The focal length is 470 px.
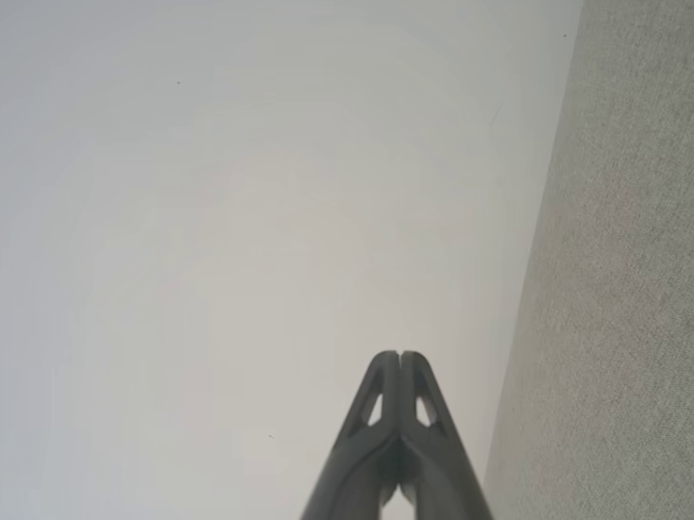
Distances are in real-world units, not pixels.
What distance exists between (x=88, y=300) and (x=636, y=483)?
2.139 ft

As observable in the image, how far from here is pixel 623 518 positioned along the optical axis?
0.19 m

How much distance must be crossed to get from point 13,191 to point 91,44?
188mm

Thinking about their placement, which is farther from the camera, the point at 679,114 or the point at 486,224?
the point at 486,224

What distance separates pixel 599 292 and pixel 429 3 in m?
0.41

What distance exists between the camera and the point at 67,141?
0.58 metres

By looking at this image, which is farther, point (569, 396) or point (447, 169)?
point (447, 169)

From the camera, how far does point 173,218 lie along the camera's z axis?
61.1 centimetres

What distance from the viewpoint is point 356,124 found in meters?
0.56

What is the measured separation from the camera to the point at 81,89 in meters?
0.56

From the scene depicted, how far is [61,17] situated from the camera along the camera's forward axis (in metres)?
0.54

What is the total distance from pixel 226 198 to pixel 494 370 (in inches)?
17.11

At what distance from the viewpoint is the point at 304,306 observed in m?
0.64

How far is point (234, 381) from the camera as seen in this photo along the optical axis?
685 millimetres

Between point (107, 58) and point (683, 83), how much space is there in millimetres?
559

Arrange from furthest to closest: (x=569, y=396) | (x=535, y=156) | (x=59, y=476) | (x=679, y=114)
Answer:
(x=59, y=476) > (x=535, y=156) > (x=569, y=396) > (x=679, y=114)

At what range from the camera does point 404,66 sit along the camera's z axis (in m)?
0.54

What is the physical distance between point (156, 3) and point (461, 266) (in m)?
0.45

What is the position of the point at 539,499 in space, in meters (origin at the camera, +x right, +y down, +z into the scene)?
(0.129, 0.161, 0.286)

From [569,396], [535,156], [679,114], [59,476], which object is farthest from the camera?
[59,476]

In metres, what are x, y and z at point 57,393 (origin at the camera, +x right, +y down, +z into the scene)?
(-0.407, 0.188, 0.677)

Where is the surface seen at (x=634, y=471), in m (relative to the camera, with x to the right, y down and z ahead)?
(0.128, 0.094, 0.187)

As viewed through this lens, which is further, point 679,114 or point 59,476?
point 59,476
